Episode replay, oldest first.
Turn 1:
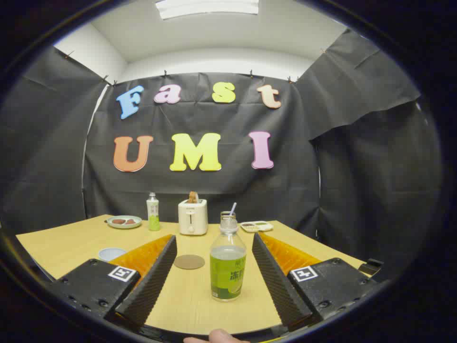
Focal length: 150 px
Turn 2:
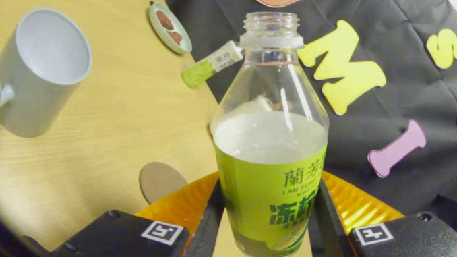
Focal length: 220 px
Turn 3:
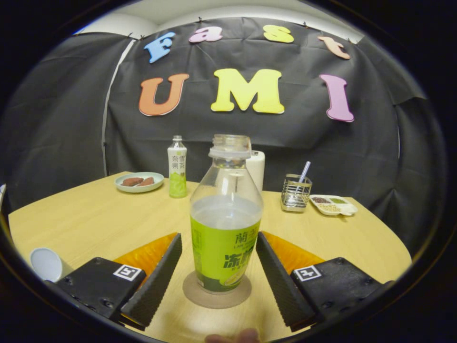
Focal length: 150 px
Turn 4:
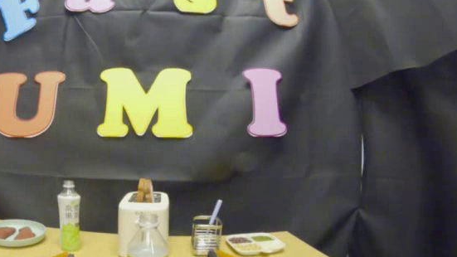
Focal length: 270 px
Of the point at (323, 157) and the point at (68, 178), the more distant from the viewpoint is the point at (323, 157).
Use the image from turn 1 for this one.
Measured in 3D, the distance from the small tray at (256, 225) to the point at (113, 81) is 79.8 inches.
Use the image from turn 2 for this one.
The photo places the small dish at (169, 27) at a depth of 24.8 inches.
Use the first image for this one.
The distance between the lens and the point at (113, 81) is 38.8 inches.
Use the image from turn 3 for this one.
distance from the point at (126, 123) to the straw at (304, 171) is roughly 36.9 inches
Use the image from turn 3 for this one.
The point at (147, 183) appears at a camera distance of 21.1 inches.
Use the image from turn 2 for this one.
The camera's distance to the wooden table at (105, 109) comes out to 11.2 inches.
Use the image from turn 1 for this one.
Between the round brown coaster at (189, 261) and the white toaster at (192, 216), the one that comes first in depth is the round brown coaster.
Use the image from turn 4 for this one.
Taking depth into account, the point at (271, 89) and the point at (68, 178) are 32.4 inches apart.
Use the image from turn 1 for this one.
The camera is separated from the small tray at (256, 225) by 29.2 inches.
